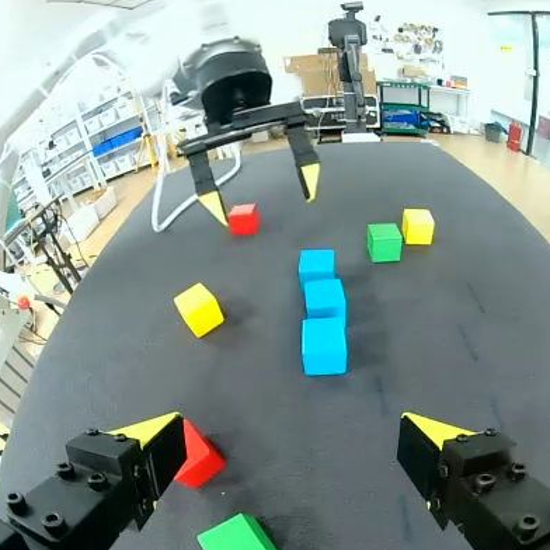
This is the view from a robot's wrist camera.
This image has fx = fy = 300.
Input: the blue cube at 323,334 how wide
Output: About 2.9 cm across.
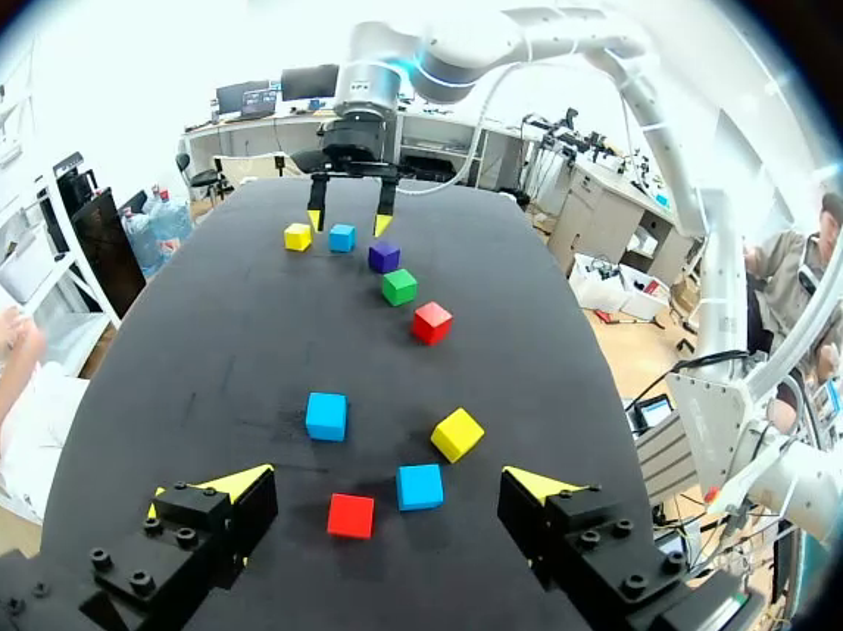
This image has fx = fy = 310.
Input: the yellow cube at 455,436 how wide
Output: About 3.7 cm across.
